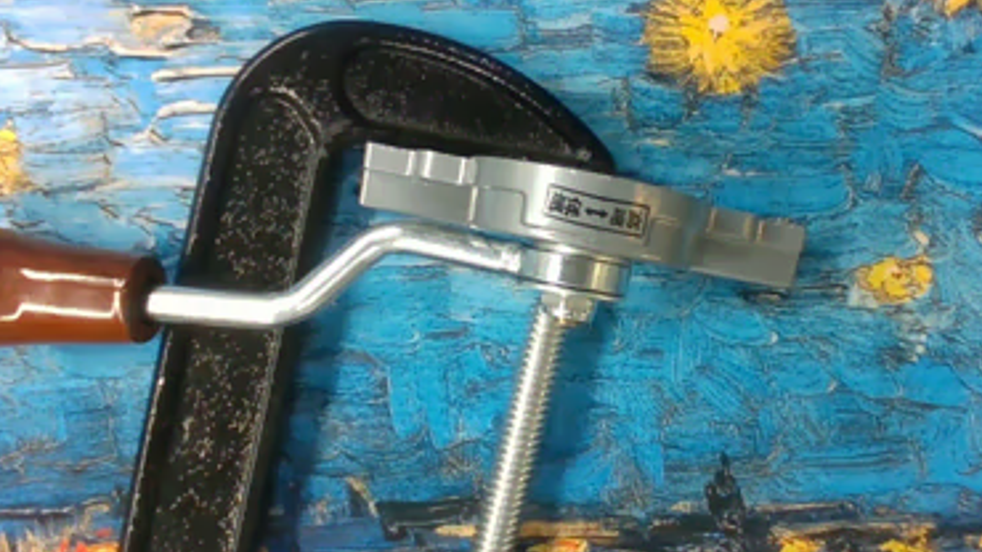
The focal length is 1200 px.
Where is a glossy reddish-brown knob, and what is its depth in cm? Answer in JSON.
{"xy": [3, 287], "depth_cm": 37.9}
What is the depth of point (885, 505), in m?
0.42
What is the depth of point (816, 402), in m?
0.42
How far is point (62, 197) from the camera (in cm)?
41.9
